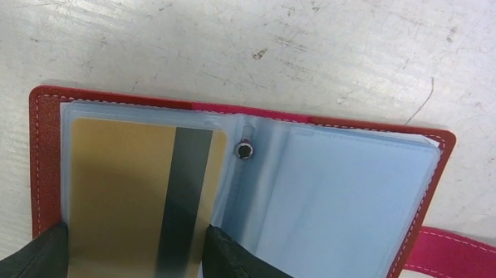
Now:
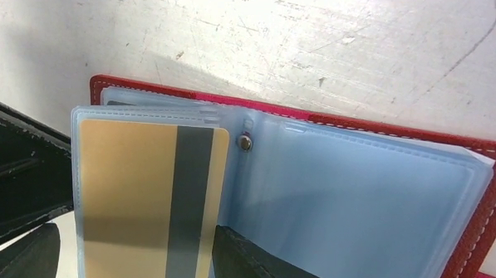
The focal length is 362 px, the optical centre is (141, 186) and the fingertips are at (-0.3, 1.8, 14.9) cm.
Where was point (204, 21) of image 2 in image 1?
[211, 75]
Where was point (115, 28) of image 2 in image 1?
[92, 73]
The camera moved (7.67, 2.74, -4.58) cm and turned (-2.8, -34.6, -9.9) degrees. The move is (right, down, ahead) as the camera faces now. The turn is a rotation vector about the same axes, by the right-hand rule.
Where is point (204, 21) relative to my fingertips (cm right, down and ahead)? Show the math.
Same point in image 1: (211, 75)
Lens distortion: small
With the camera's turn undone = (211, 75) rotated by (2.8, 34.6, 9.9) degrees = (548, 47)
Parallax in x = 548 − 204 = 344 px
Pixels from centre = 548 − 141 = 407 px
Depth = (focal length × move right − pixels from centre × move ahead) / parallax = (362 × 7.67 − 407 × (-4.58)) / 344 = (2776.54 − (-1864.06)) / 344 = 4640.6 / 344 = 13.5 cm
Right of the camera = (x − centre x) × depth / focal length = (204 − 141) × 13.5 / 362 = 2.3 cm
Down from the camera = (y − centre y) × depth / focal length = (21 − 186) × 13.5 / 362 = -6.2 cm
Offset = (right, down, depth) − fingertips = (2.3, -6.2, 13.5) − (-0.3, 1.8, 14.9) = (2.6, -8.0, -1.4) cm
Would closing now pinch that exact spot? no
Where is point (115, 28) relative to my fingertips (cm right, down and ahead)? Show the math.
Same point in image 1: (92, 73)
Lens distortion: small
With the camera's turn undone = (92, 73) rotated by (2.8, 34.6, 9.9) degrees = (352, 50)
Parallax in x = 352 − 115 = 237 px
Pixels from centre = 352 − 141 = 211 px
Depth = (focal length × move right − pixels from centre × move ahead) / parallax = (362 × 7.67 − 211 × (-4.58)) / 237 = (2776.54 − (-966.38)) / 237 = 3742.92 / 237 = 15.8 cm
Right of the camera = (x − centre x) × depth / focal length = (115 − 141) × 15.8 / 362 = -1.1 cm
Down from the camera = (y − centre y) × depth / focal length = (28 − 186) × 15.8 / 362 = -6.9 cm
Offset = (right, down, depth) − fingertips = (-1.1, -6.9, 15.8) − (-0.3, 1.8, 14.9) = (-0.8, -8.7, 0.9) cm
Would closing now pinch that exact spot? no
